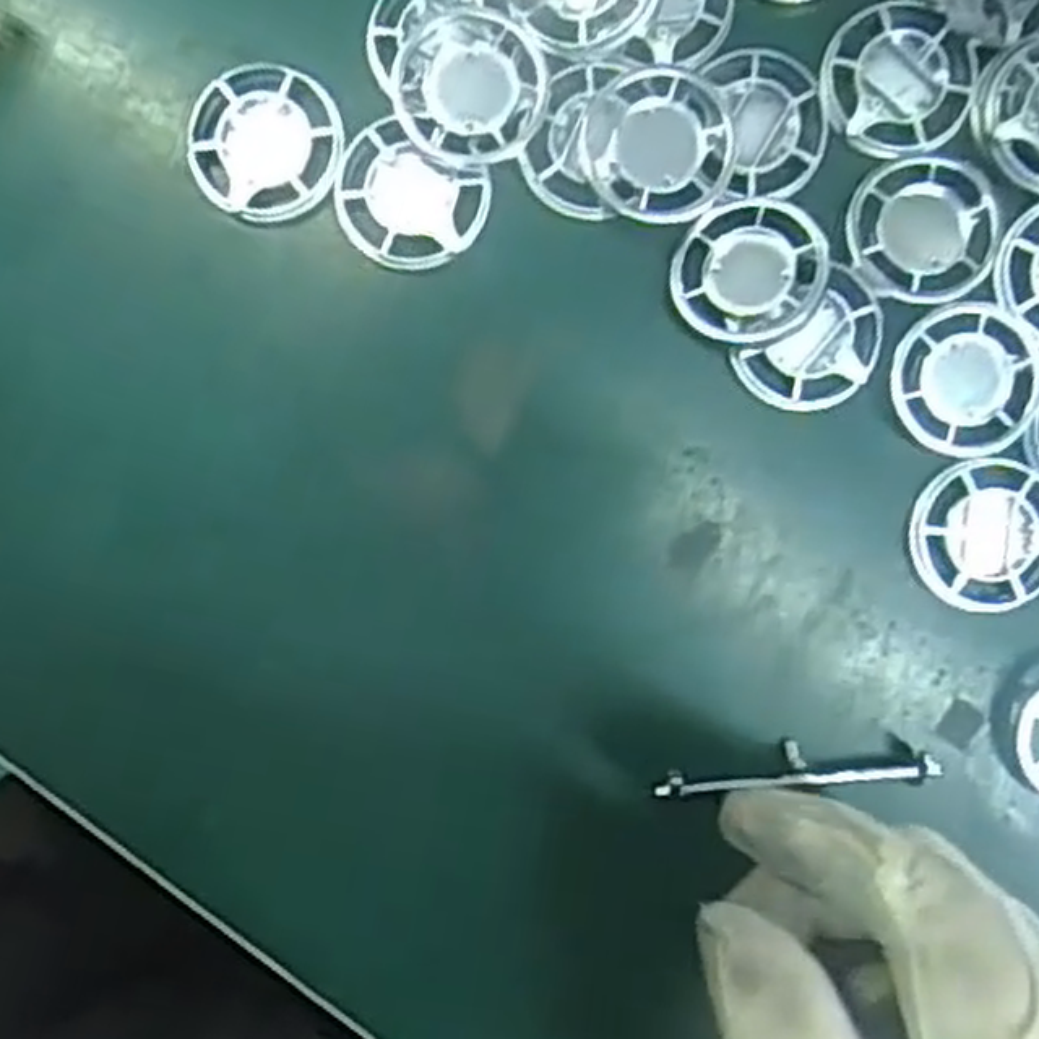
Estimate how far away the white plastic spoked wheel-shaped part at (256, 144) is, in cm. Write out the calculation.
Edge pixels: (264, 63), (264, 225)
Physical span ≈ 4.1 cm
Apparent span = 225 − 63 = 162 px
Focal length ≈ 1280 px
Distance from the camera = focal length × physical span ÷ apparent span = 1280 × 4.1 ÷ 162 = 32.4 cm
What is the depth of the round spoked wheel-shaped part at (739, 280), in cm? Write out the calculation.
Edge pixels: (668, 271), (830, 271)
Physical span ≈ 4.1 cm
Apparent span = 830 − 668 = 162 px
Distance from the camera = focal length × physical span ÷ apparent span = 1280 × 4.1 ÷ 162 = 32.4 cm
